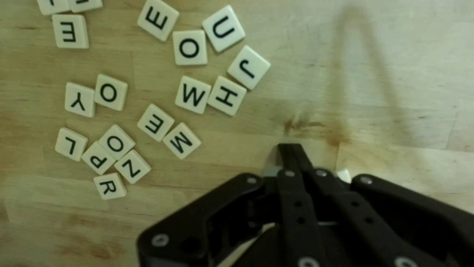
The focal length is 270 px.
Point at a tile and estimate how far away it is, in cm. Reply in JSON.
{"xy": [221, 25], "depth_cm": 15.1}
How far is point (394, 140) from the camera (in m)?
0.16
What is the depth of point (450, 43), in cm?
14.4
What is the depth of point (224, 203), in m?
0.10
